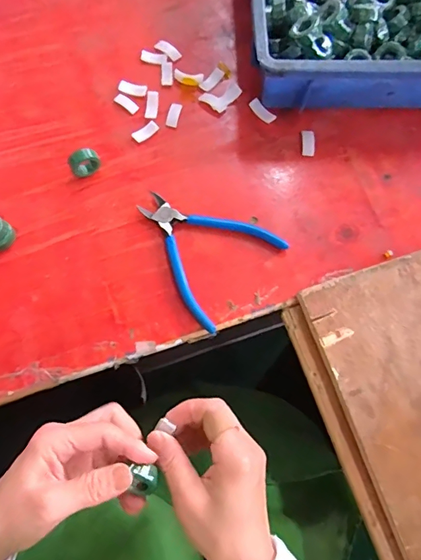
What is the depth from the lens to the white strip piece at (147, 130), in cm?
48.1
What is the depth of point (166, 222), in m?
0.43
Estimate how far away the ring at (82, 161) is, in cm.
45.3
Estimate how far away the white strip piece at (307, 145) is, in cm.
48.2
